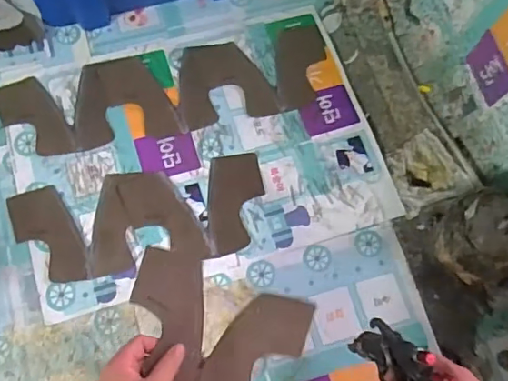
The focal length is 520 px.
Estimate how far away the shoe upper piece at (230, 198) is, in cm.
73.5
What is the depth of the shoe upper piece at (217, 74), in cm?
80.1
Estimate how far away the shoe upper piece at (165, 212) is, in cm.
72.1
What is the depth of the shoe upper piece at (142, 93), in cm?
78.3
